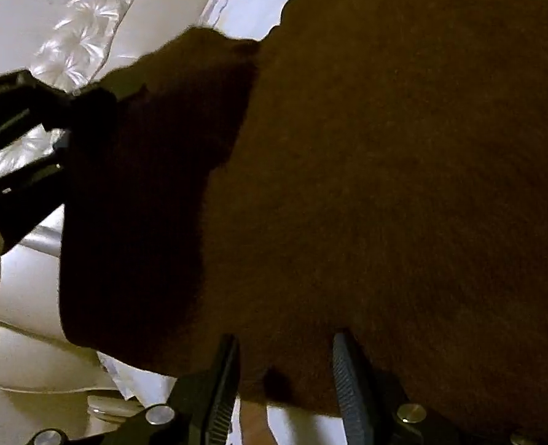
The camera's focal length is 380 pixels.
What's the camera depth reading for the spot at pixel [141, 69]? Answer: 21.6 centimetres.
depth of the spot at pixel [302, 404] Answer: 12.0 centimetres.
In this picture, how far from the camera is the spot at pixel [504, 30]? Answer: 8.8 centimetres.
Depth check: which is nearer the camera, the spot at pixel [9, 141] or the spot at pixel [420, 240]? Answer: The spot at pixel [420, 240].
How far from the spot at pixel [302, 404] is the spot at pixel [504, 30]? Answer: 13.9 centimetres.
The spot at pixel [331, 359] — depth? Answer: 11.4 centimetres.
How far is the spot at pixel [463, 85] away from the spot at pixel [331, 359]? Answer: 9.5 centimetres.
